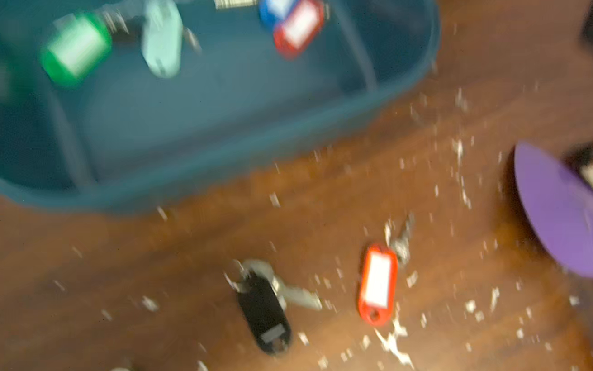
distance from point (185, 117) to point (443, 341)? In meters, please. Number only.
0.221
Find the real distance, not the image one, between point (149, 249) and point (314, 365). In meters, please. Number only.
0.122
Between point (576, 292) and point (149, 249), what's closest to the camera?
point (149, 249)
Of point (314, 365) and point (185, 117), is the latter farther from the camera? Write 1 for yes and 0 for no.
1
